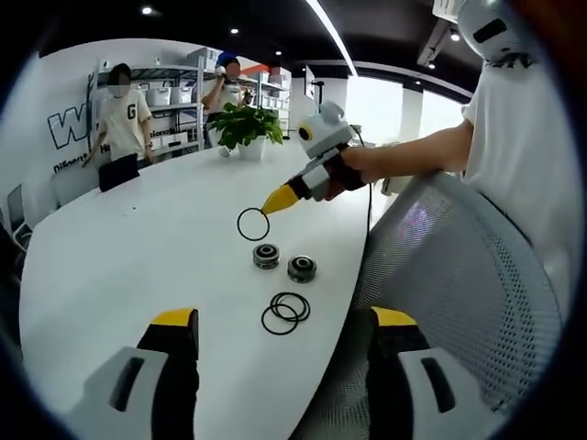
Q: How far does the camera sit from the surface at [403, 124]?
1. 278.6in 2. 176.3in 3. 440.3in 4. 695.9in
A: 2. 176.3in
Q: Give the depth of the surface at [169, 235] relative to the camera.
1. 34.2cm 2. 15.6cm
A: 1. 34.2cm
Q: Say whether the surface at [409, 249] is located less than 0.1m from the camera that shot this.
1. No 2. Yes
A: 1. No
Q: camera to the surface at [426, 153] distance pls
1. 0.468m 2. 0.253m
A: 2. 0.253m
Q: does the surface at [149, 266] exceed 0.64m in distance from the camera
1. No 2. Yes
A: 1. No
